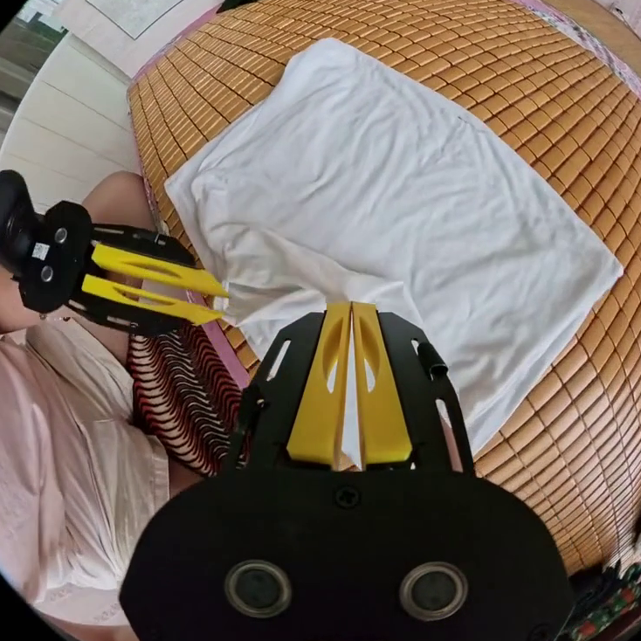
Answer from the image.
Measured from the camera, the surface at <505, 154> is 181 millimetres away.
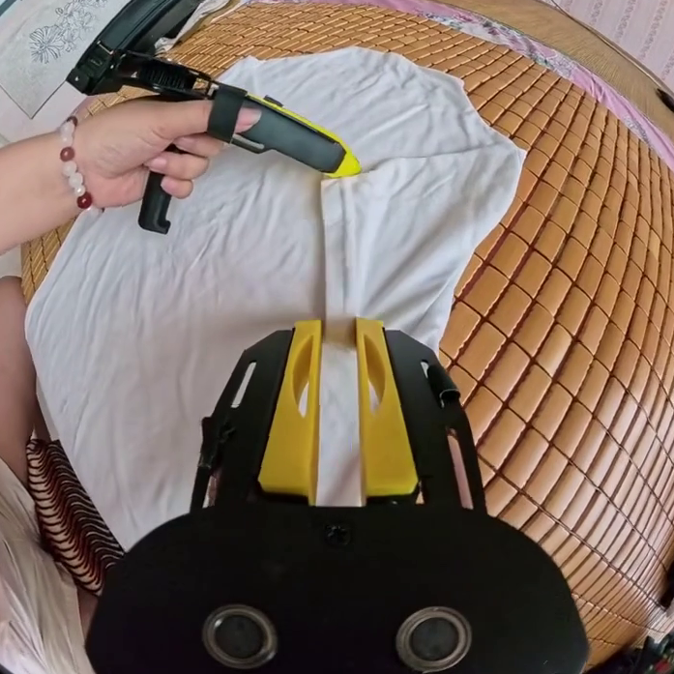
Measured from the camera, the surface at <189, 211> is 225 millimetres away.
